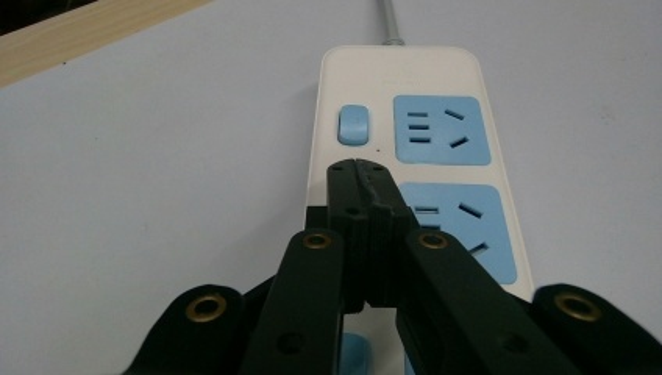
distance from the surface at (394,341) to the blue switch at (352,124) ... 77 millimeters
depth reading for the power strip at (436,77) ... 145 millimeters
